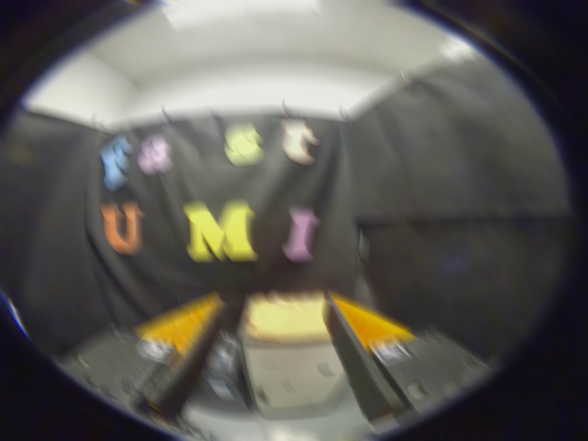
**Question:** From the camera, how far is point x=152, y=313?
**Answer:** 35.8 inches

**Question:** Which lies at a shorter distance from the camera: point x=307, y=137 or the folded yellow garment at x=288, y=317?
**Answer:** The folded yellow garment at x=288, y=317

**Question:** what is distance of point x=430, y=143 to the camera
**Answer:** 22.7 inches

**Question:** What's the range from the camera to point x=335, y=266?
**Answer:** 42.1 inches

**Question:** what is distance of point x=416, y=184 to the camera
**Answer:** 26.7 inches

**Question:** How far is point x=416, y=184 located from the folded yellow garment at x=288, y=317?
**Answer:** 29.5 inches

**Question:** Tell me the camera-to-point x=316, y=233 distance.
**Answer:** 44.1 inches

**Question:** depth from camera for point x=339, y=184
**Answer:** 44.0 inches

